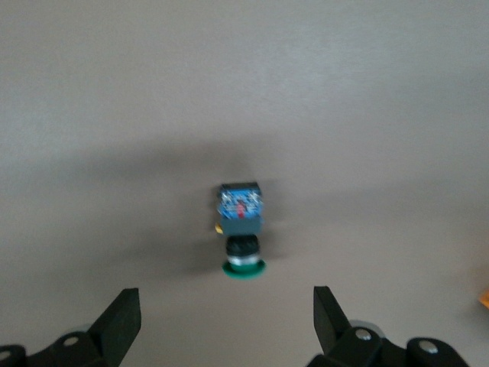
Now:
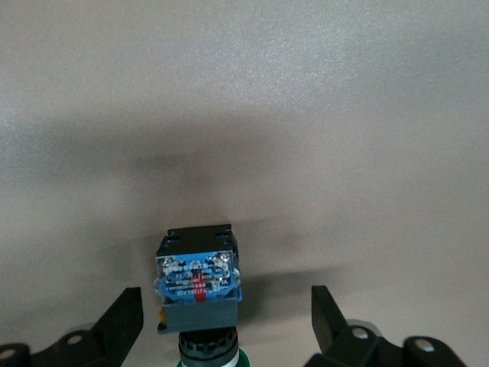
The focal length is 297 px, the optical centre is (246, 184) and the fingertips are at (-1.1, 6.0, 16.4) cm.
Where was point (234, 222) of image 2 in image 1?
[259, 180]
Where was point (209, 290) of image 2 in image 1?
[246, 211]
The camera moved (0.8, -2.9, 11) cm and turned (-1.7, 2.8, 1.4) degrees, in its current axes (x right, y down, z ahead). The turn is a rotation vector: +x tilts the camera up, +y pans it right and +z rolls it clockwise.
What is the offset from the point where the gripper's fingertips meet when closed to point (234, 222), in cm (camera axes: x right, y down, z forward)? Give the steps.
Same point in image 1: (259, 180)
Lens distortion: small
With the camera's turn undone = (259, 180) rotated by (1.7, -2.8, -1.4) degrees = (244, 171)
Disparity in y = 171 - 222 = -51 px
Pixels from centre = 171 - 184 = -13 px
Depth = (focal length * move down - pixels from centre * move ahead) / disparity = (297 * (-2.9) - (-13) * 11) / (-51) = (-861.3 - (-143)) / (-51) = -718.3 / (-51) = 14.1 cm
Right of the camera = (x - centre x) * depth / focal length = (234 - 246) * 14.1 / 297 = -0.6 cm
Down from the camera = (y - centre y) * depth / focal length = (222 - 184) * 14.1 / 297 = 1.8 cm
Offset = (right, down, depth) - fingertips = (-0.6, 1.8, 14.1) - (-1.1, 6.0, 16.4) = (0.5, -4.2, -2.3) cm
If I closed now, would that point be between the fingertips? no
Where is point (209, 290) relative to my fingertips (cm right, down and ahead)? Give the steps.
Same point in image 1: (246, 211)
Lens distortion: small
With the camera's turn undone = (246, 211) rotated by (1.7, -2.8, -1.4) degrees = (232, 202)
Disparity in y = 202 - 290 = -88 px
Pixels from centre = 202 - 184 = 18 px
Depth = (focal length * move down - pixels from centre * move ahead) / disparity = (297 * (-2.9) - 18 * 11) / (-88) = (-861.3 - 198) / (-88) = -1059.3 / (-88) = 12.0 cm
Right of the camera = (x - centre x) * depth / focal length = (209 - 246) * 12.0 / 297 = -1.5 cm
Down from the camera = (y - centre y) * depth / focal length = (290 - 184) * 12.0 / 297 = 4.3 cm
Offset = (right, down, depth) - fingertips = (-1.5, 4.3, 12.0) - (-1.1, 6.0, 16.4) = (-0.4, -1.7, -4.4) cm
If I closed now, would that point be between the fingertips? no
